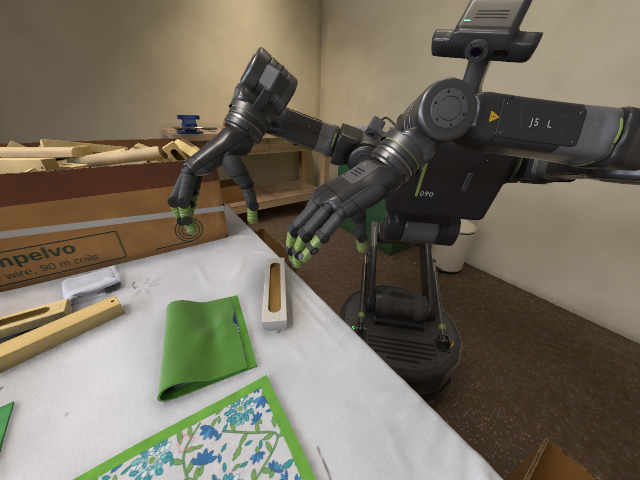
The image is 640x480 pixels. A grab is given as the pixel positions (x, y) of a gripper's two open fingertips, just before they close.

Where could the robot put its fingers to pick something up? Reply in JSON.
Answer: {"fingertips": [[259, 292], [291, 290]]}

